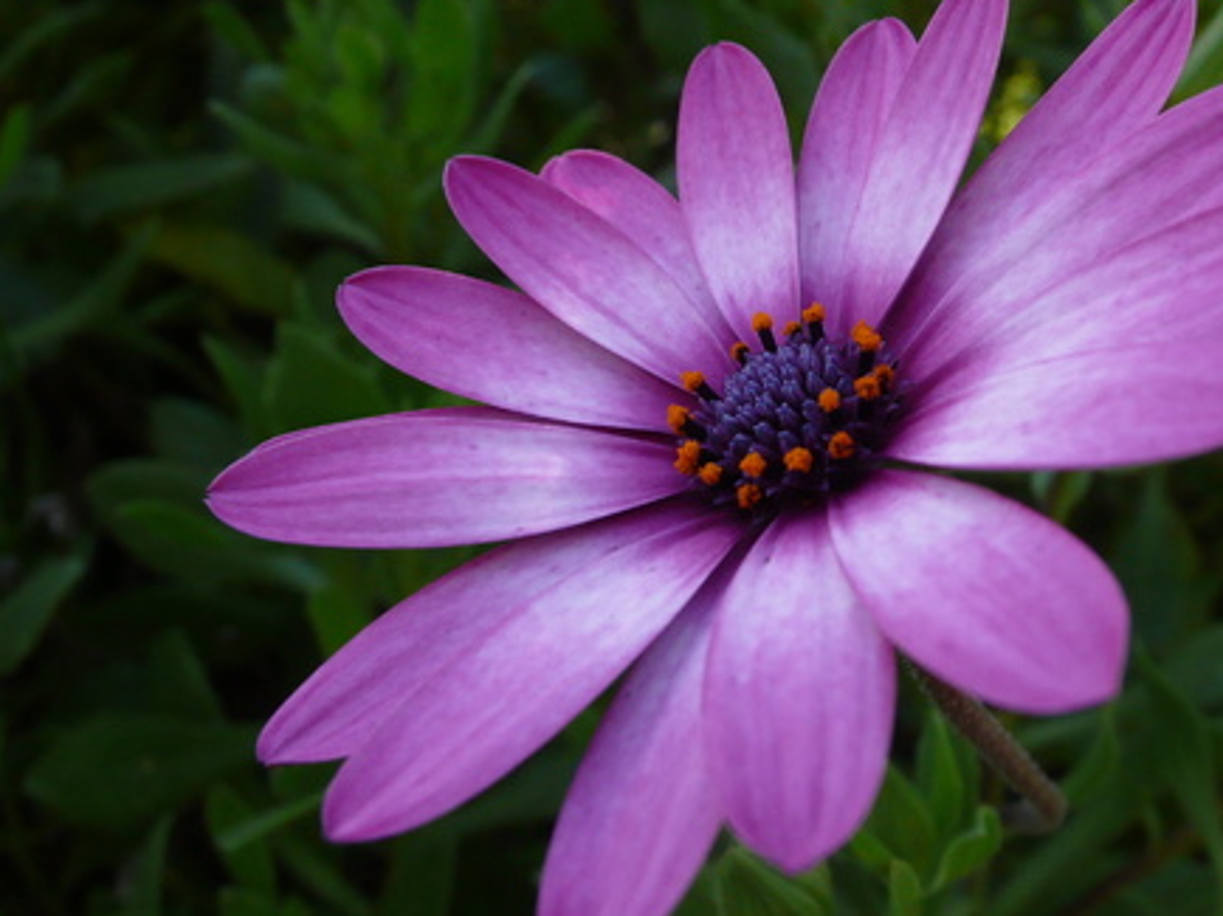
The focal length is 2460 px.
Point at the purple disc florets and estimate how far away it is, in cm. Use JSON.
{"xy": [787, 415], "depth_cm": 13.8}
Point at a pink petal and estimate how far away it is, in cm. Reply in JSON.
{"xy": [438, 483], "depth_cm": 12.9}
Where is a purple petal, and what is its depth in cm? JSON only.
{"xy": [452, 627], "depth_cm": 12.4}
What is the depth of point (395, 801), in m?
0.115
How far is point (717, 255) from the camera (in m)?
0.141
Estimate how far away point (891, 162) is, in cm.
13.4
